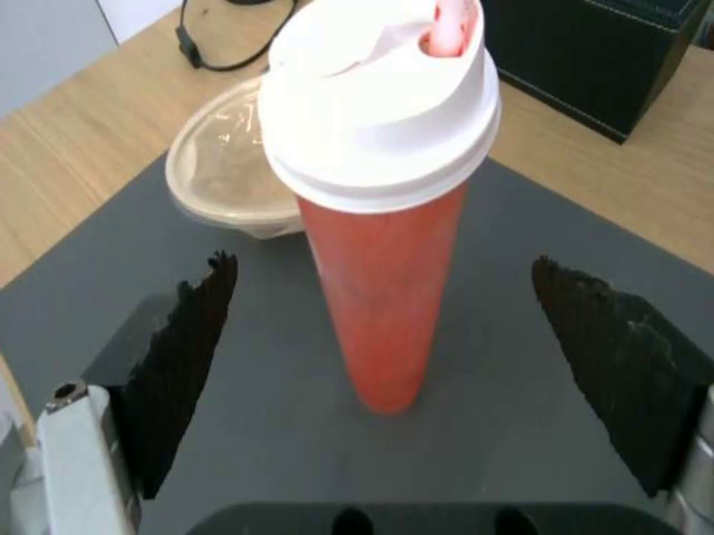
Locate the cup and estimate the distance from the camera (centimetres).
x=379, y=296, 15cm

